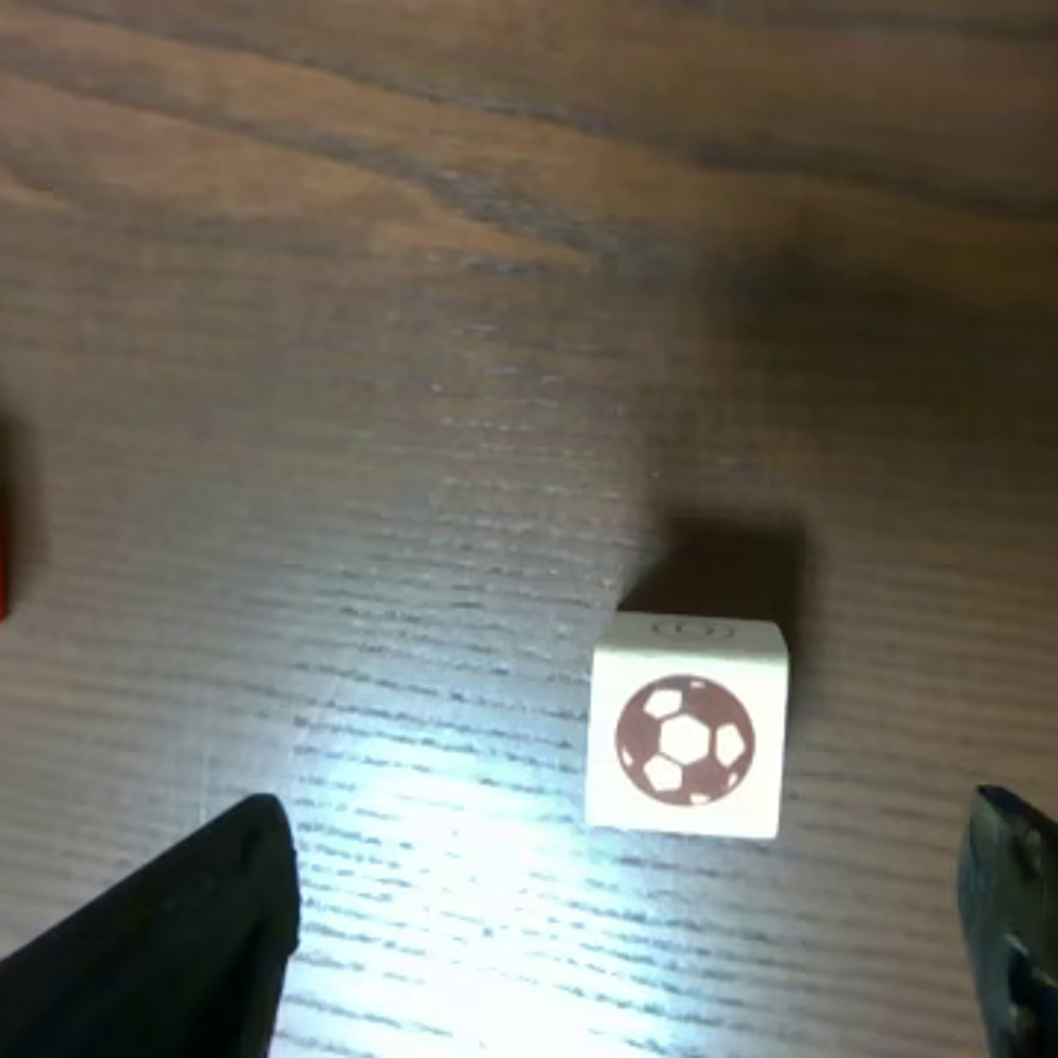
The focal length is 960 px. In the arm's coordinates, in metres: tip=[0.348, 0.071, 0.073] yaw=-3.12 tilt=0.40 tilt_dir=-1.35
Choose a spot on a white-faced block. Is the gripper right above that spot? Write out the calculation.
White-faced block: pixel (686, 753)
Spot straight below the gripper: (639, 741)
Offset right in the image ≈ 0.007 m
Offset up in the image ≈ -0.001 m
Image right, in the arm's axes = (cos(yaw), sin(yaw)) = (cos(-3.12), sin(-3.12)) = (-1.000, -0.022)
Image up, in the arm's axes = (-sin(yaw), cos(yaw)) = (0.022, -1.000)
Move = offset right × image right + offset up × image up = 0.007 × (-1.000, -0.022) + (-0.001) × (0.022, -1.000) = (-0.007, 0.001) m
Goal = tip + move = (0.348, 0.071) + (-0.007, 0.001) = (0.341, 0.072) m
Length of the move = √((-0.007)² + 0.001²) = 0.007 m
Lined up (within 0.02 m)? 0.007 < 0.02, so yes
